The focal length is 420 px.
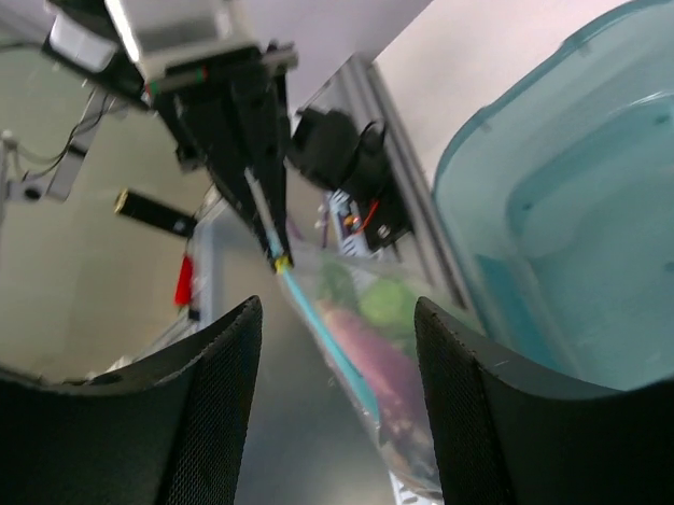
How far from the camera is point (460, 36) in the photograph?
1.933ft

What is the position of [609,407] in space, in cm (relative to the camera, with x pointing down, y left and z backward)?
(1.7, -2.9, -4.5)

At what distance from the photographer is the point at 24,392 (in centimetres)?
4.2

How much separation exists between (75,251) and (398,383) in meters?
1.515

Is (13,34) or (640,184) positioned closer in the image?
(640,184)

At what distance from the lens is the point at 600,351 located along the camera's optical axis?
1.121 feet

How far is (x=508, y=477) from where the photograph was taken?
0.069 metres

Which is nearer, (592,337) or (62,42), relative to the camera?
(592,337)

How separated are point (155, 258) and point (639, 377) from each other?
1.600 m

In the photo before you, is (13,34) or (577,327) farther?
(13,34)

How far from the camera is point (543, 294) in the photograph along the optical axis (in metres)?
0.391

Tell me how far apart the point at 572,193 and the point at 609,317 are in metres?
0.126

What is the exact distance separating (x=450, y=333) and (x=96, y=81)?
52.8cm

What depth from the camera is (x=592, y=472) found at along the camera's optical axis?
4.7cm

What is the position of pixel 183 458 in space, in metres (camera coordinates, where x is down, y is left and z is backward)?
(0.038, 0.028, -0.076)

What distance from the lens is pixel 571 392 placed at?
0.067 metres

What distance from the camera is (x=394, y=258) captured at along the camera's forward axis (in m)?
0.539

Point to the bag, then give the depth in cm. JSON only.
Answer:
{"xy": [394, 365], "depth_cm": 29.8}
